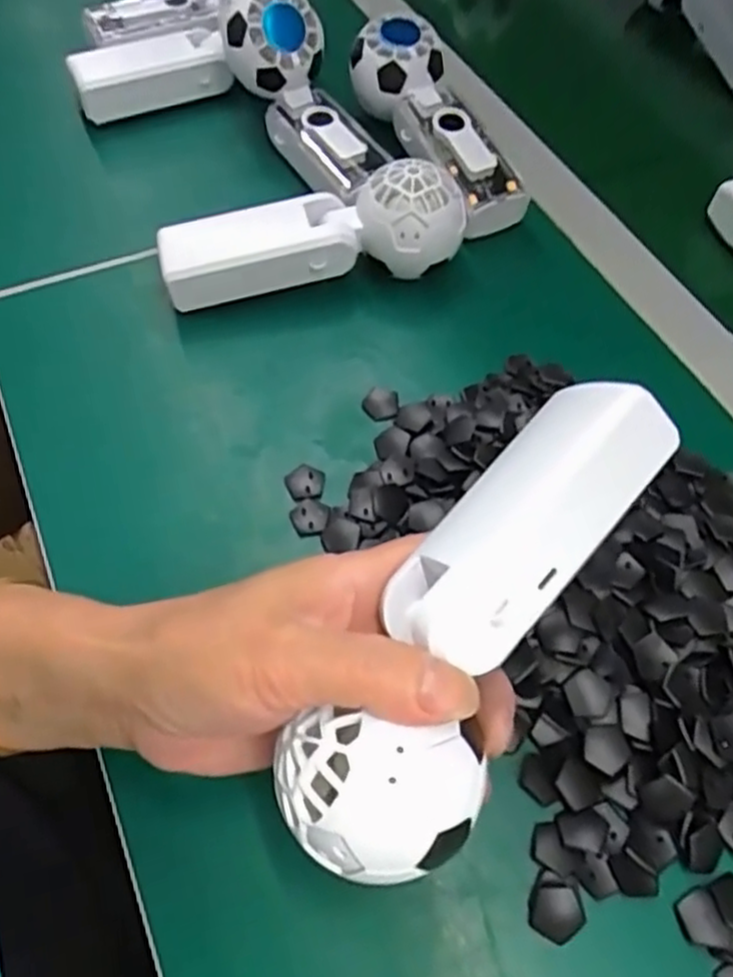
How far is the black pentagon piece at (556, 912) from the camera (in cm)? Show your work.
Edge pixels: (556, 874), (556, 945)
Real span ≈ 2.6 cm
Span in pixels = 945 − 874 = 71 px
Focal length ≈ 700 px
Depth = focal length × real span / span in pixels = 700 × 2.6 / 71 = 25.6 cm
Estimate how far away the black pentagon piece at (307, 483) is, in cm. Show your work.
Edge pixels: (284, 482), (324, 482)
Real span ≈ 2.0 cm
Span in pixels = 324 − 284 = 40 px
Depth = focal length × real span / span in pixels = 700 × 2.0 / 40 = 35.0 cm
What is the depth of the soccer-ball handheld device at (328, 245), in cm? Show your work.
Edge pixels: (165, 288), (464, 201)
Real span ≈ 17.4 cm
Span in pixels = √((464 − 165)² + (288 − 201)²) = 311 px
Depth = focal length × real span / span in pixels = 700 × 17.4 / 311 = 39.2 cm
